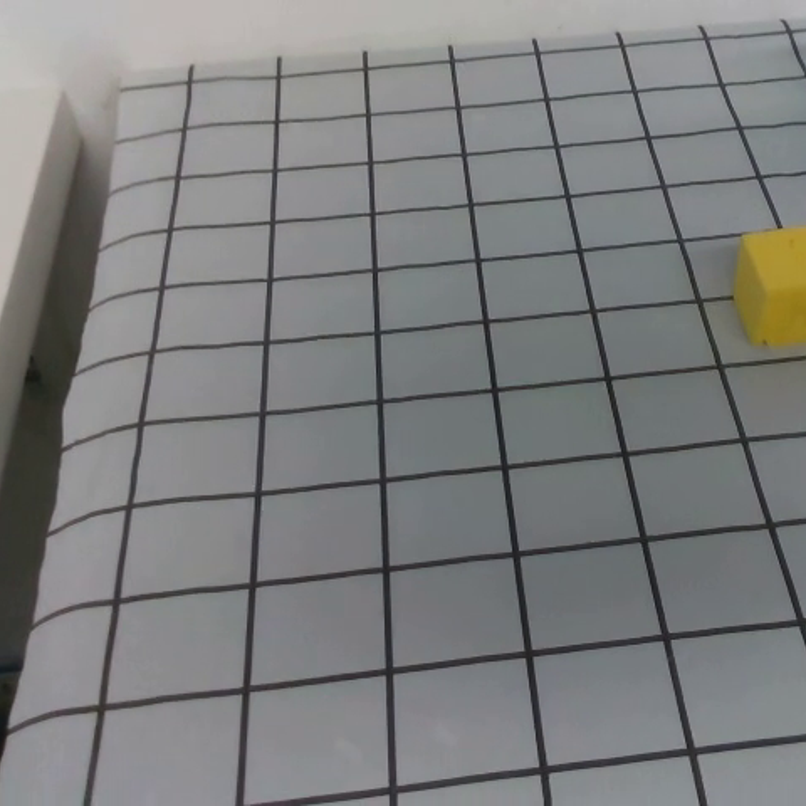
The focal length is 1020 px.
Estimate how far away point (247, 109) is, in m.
0.608
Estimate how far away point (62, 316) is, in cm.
66.8
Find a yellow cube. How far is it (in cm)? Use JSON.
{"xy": [791, 277], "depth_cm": 44.9}
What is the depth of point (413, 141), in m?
0.585
